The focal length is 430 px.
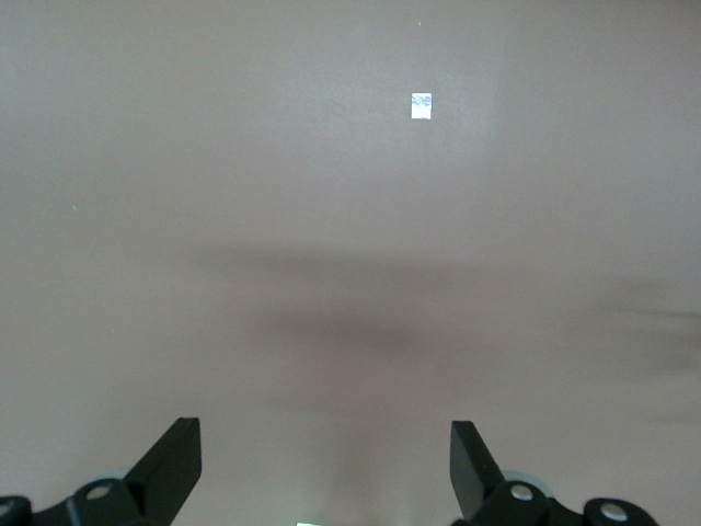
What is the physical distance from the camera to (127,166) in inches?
21.74

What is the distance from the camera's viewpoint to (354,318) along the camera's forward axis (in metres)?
0.590

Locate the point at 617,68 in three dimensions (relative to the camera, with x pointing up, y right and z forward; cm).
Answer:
(23.9, 31.6, 50.5)

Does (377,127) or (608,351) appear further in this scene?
(608,351)

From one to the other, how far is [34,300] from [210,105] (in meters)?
0.380

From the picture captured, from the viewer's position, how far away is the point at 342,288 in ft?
1.906

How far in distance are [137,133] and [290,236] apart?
236 millimetres

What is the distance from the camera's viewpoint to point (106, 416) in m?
0.641

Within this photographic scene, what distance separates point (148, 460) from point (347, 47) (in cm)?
50.9

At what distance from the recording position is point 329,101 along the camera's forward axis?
0.525 meters

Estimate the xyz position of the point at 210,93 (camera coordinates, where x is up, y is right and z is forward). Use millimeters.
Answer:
(218, -179, 528)

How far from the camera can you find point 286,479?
2.151 ft

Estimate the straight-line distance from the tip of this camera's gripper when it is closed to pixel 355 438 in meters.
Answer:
0.508

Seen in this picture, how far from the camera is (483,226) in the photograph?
0.555 metres

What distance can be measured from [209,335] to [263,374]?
9.4 centimetres

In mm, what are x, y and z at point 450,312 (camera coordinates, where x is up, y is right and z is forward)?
(-62, 133, 583)

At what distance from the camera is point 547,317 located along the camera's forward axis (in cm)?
58.0

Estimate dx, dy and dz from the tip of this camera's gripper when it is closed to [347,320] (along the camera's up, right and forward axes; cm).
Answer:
(-1.1, 0.2, 42.7)

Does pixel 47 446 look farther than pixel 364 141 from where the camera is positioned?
Yes

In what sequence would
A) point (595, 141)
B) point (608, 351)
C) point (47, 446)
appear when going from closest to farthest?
point (595, 141), point (608, 351), point (47, 446)

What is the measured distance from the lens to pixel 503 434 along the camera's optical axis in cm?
62.3

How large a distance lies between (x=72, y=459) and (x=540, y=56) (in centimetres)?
88.1

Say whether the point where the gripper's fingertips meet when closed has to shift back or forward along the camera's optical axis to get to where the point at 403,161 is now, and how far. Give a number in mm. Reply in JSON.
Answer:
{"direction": "forward", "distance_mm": 375}

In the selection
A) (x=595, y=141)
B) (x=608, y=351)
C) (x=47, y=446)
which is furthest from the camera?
(x=47, y=446)

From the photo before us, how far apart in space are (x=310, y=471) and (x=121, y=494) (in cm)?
60.5

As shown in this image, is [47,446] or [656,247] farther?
[47,446]

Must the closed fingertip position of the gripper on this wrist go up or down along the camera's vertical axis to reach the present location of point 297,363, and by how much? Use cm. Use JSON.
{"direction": "down", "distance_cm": 7.5}
